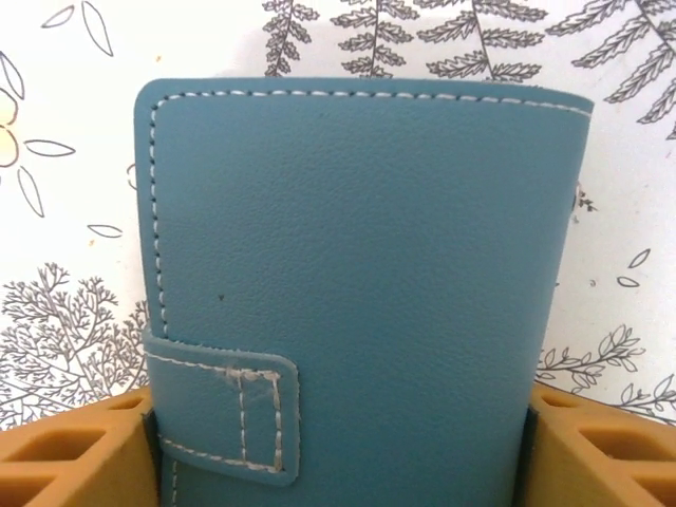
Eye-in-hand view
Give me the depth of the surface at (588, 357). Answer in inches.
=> 3.7 in.
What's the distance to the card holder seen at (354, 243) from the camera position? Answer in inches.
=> 2.4 in.
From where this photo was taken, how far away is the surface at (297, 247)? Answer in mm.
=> 62 mm.
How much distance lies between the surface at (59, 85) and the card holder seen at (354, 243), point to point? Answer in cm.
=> 7.1 cm.
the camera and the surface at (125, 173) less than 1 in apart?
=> No.
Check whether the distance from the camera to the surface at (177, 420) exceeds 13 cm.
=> No.
